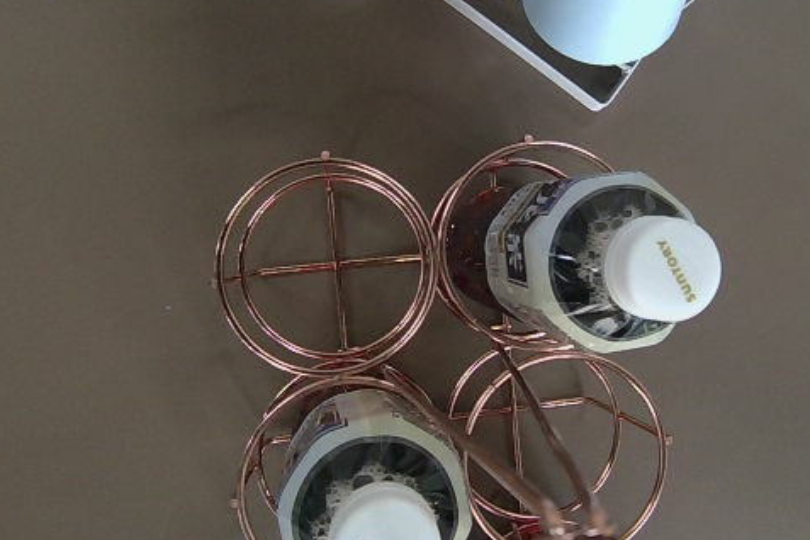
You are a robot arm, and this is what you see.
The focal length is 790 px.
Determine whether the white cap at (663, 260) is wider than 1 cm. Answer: Yes
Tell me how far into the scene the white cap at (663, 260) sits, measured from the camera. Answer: 22.5 cm
